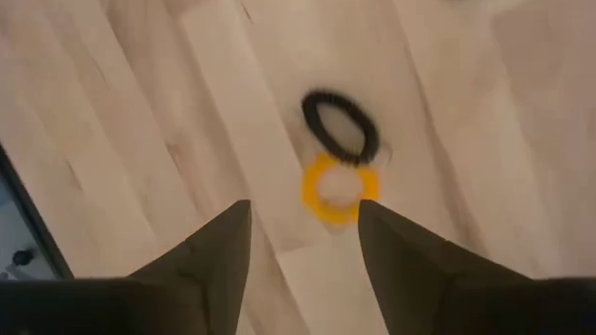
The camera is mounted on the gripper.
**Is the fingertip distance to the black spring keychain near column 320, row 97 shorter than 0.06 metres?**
no

